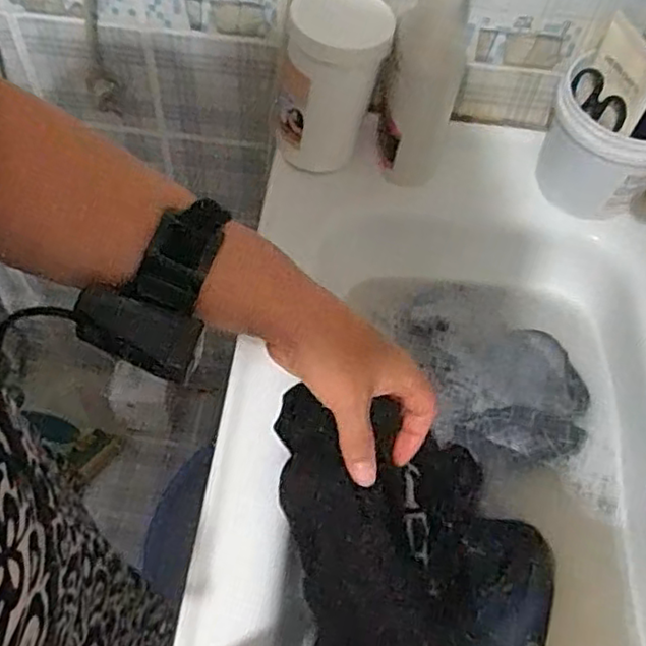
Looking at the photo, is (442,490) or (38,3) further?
(38,3)

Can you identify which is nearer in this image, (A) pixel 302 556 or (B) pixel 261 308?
(B) pixel 261 308

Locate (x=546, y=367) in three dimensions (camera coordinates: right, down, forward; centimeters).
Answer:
(22.3, 4.4, 67.8)

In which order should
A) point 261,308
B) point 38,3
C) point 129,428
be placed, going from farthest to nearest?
point 129,428 > point 38,3 > point 261,308

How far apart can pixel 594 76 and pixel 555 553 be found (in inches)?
16.32

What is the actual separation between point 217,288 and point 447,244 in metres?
0.408

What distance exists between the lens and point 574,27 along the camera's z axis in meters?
0.630

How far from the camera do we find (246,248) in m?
0.375

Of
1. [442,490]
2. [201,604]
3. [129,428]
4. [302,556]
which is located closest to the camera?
[201,604]

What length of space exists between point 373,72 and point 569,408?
1.199ft

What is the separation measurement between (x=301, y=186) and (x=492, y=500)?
0.369 meters

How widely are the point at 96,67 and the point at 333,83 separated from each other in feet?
1.065

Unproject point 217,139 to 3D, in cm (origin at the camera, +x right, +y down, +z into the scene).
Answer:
(-13.3, -23.0, 81.7)

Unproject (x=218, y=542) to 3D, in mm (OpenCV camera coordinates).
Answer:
(-77, 159, 490)

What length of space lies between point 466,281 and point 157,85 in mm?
424

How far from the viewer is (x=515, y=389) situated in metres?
0.667

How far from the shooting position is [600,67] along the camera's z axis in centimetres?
57.2

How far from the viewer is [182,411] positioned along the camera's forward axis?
4.399ft

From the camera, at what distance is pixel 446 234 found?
0.711 m

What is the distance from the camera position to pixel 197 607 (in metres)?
0.461

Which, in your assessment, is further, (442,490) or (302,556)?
(442,490)

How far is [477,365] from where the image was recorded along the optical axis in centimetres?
68.0

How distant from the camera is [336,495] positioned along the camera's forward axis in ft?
1.872
